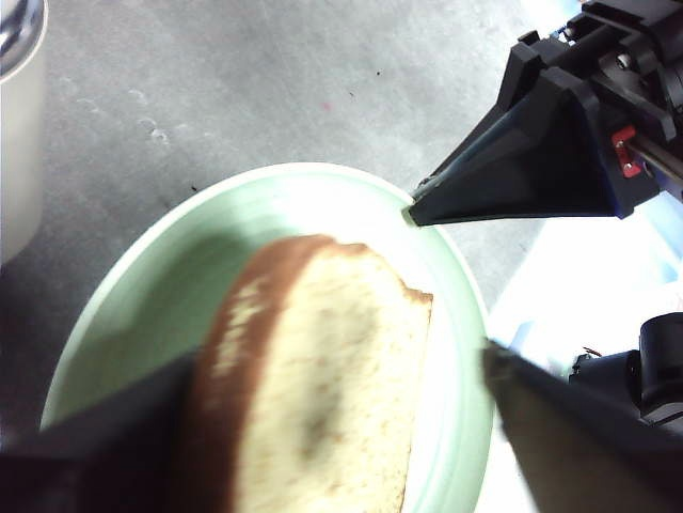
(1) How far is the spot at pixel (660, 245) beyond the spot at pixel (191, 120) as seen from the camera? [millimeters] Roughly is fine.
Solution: 324 millimeters
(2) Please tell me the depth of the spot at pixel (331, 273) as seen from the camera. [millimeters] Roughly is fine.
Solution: 113 millimeters
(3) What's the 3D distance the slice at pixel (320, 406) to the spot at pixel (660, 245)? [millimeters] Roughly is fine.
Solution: 736 millimeters
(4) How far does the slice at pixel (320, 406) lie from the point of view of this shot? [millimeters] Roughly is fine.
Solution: 103 millimeters
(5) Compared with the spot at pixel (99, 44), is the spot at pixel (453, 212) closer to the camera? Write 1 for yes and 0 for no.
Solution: 1
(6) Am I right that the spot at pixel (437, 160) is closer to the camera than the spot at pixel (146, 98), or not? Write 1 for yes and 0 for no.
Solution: 0
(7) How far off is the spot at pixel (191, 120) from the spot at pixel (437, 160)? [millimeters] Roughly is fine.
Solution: 245 millimeters
